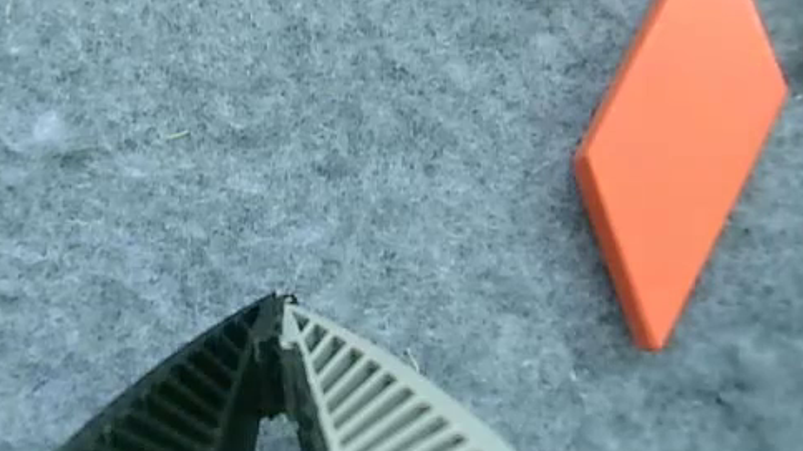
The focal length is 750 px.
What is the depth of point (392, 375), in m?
0.103
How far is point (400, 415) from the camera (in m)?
0.095
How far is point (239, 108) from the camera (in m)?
0.138
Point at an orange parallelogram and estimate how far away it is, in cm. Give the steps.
Position in the image: (686, 126)
Opposite edges: (607, 94), (752, 166)
Span in the image = √((752 − 607)² + (166 − 94)²) = 162 px
True span ≈ 2.6 cm
Depth = focal length × true span / span in the image = 750 × 2.6 / 162 = 12.0 cm
